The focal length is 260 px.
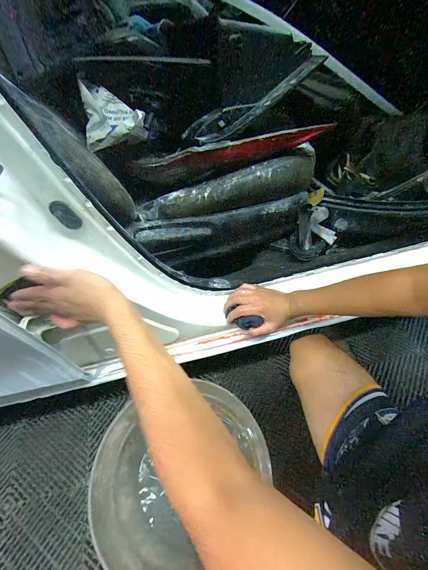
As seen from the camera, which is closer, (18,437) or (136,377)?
(136,377)

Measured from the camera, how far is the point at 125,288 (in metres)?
0.479

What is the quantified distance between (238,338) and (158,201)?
360 millimetres

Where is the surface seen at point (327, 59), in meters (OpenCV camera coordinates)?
(0.207, -0.412, 0.477)

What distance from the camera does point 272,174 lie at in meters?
0.538

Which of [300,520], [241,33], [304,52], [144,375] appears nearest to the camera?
[300,520]

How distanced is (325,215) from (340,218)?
0.136 feet

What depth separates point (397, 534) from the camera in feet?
0.576

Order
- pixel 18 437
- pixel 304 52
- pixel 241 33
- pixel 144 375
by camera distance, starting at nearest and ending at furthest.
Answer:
pixel 144 375 < pixel 241 33 < pixel 304 52 < pixel 18 437

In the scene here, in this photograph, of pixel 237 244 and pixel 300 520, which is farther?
pixel 237 244

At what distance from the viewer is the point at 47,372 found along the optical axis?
18.31 inches

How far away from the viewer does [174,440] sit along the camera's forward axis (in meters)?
0.237

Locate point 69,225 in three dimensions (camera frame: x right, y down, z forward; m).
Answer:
(-0.213, -0.088, 0.386)

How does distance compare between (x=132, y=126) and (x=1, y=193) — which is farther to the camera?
(x=132, y=126)

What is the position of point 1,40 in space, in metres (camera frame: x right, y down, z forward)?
(-0.309, -0.357, 0.380)

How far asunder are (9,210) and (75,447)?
0.718m

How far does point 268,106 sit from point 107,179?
0.337 m

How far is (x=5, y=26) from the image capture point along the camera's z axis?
374mm

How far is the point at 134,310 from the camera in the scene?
1.164ft

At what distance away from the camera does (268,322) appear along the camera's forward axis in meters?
0.560

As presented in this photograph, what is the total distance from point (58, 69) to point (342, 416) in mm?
804

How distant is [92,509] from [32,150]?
555 mm

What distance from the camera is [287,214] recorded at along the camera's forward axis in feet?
2.029
